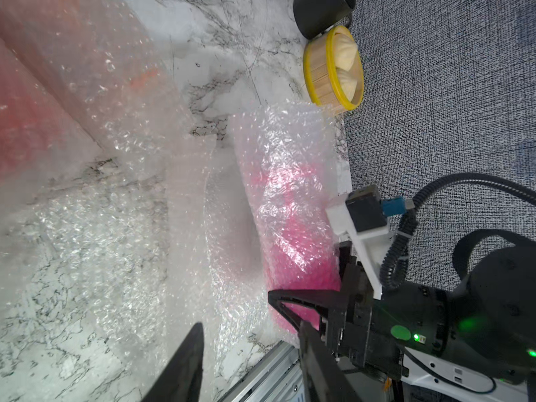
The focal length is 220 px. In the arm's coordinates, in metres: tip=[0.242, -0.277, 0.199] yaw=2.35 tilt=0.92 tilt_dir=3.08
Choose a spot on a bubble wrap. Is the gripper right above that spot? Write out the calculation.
Bubble wrap: at (113, 244)
Spot straight below the gripper: (247, 332)
Error right in the image ≈ -0.007 m
Error up in the image ≈ 0.026 m
Image right, in the arm's axes = (cos(yaw), sin(yaw)) = (cos(2.35), sin(2.35)) = (-0.703, 0.711)
Image up, in the arm's axes = (-sin(yaw), cos(yaw)) = (-0.711, -0.703)
Move = error right · image right + error up · image up = -0.007 · (-0.703, 0.711) + 0.026 · (-0.711, -0.703) = (-0.014, -0.023) m
Goal = tip + move = (0.242, -0.277) + (-0.014, -0.023) = (0.228, -0.300) m
Distance to move = √((-0.014)² + (-0.023)²) = 0.027 m
Lined up (within 0.02 m)? 0.027 ≥ 0.02, so no
